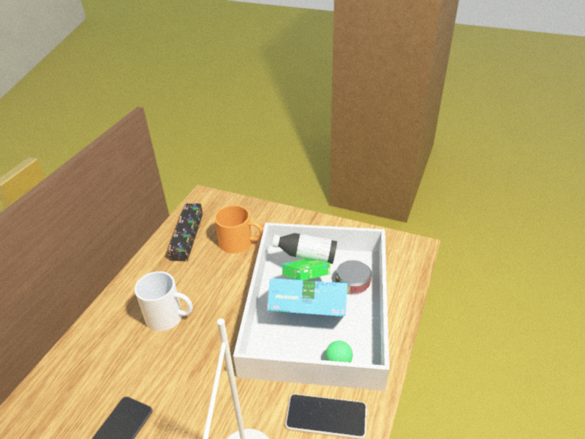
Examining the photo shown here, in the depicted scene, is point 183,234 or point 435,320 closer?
point 183,234

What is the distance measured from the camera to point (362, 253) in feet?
4.26

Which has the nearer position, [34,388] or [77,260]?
[34,388]

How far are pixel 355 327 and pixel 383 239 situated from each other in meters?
0.23

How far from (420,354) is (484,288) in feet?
1.62

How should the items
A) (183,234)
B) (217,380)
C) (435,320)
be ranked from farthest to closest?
(435,320)
(183,234)
(217,380)

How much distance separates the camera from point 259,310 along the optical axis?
1.17m

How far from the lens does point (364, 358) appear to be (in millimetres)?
1062

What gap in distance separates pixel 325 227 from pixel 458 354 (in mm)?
1086

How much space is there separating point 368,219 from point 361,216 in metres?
0.04

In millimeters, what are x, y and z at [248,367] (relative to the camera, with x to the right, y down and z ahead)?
(-88, 295, 1009)

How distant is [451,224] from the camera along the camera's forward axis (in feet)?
8.62

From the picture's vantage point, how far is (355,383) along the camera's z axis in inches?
39.45

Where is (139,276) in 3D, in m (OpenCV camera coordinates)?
(-0.382, 0.143, 1.263)

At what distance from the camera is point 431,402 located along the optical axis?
187.3 cm

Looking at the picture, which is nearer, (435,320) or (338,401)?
(338,401)

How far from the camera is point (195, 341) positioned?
111.0cm

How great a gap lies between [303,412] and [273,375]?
95 millimetres

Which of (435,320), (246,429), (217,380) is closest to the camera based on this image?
(217,380)

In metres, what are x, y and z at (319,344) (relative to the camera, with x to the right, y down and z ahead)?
(0.057, 0.270, 1.090)

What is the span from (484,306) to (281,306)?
1.44 metres

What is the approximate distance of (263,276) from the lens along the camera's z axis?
1.25 m

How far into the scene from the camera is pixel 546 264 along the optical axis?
2.39m
